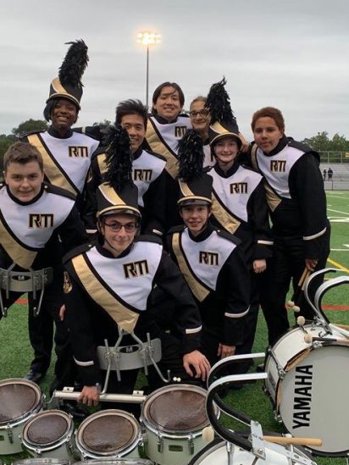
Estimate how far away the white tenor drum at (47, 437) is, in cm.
277.9
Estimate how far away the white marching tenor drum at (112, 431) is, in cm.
271.7
